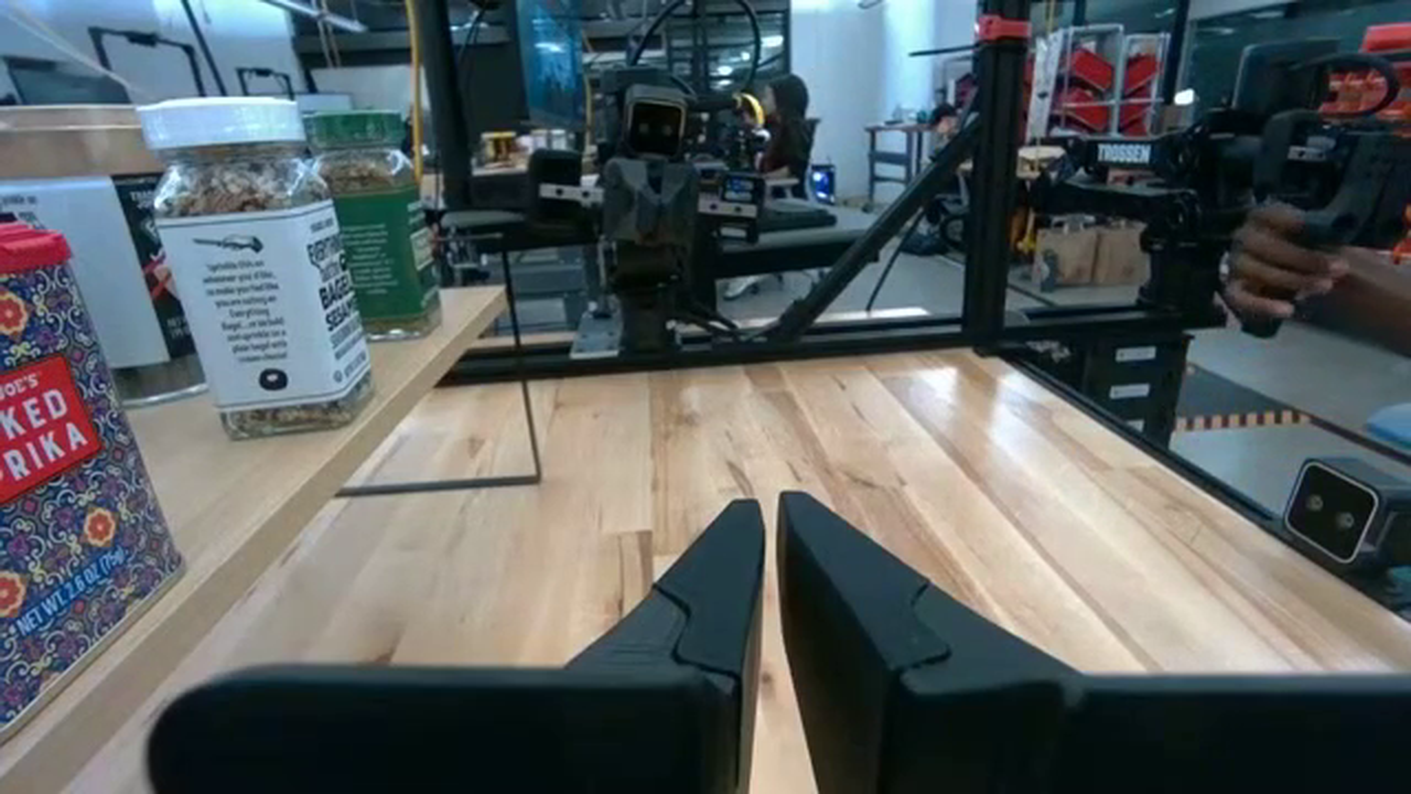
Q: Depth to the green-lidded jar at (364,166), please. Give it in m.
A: 0.352 meters
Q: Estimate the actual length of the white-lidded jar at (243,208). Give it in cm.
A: 10.9 centimeters
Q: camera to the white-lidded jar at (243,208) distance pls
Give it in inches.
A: 8.7 inches
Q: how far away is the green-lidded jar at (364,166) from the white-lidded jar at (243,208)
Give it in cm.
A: 14.6 centimeters
